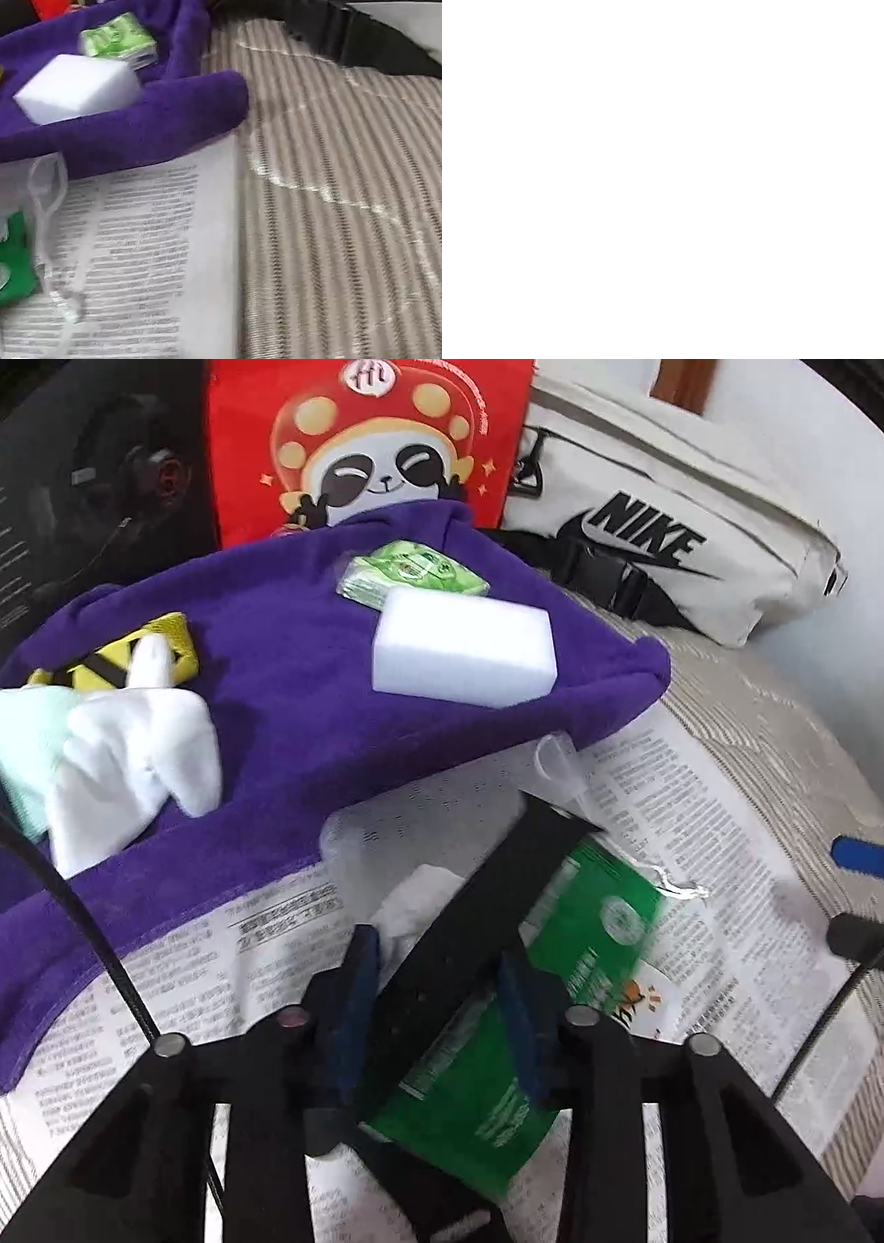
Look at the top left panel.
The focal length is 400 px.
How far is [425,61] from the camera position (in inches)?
10.03

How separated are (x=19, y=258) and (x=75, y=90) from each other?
0.365 feet

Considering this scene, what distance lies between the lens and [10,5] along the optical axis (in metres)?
0.365

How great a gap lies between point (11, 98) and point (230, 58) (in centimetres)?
19.5

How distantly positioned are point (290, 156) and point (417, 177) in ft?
0.225

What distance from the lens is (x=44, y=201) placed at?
8.28 inches

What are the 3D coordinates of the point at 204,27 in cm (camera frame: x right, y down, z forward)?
(-1.0, -12.2, 30.5)

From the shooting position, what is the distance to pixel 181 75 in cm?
22.9

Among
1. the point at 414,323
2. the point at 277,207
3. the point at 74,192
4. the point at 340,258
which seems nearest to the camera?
the point at 414,323

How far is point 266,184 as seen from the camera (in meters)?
0.201

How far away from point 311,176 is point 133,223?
9.3 cm

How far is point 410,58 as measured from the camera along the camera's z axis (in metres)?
0.257

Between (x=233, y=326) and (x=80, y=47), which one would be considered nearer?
(x=233, y=326)

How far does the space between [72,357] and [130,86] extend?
16.8cm

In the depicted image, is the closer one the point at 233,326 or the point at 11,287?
the point at 233,326

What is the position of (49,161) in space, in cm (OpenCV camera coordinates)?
(-9.8, -1.3, 21.6)

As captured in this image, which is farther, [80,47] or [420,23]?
[80,47]

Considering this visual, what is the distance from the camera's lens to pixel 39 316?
163 millimetres

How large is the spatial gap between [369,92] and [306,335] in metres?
0.172

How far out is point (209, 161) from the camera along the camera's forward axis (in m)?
0.216

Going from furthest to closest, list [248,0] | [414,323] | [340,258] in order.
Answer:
1. [248,0]
2. [340,258]
3. [414,323]

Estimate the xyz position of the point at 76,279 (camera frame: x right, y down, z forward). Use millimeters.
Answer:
(-68, 46, 176)

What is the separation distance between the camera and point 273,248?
0.564 ft
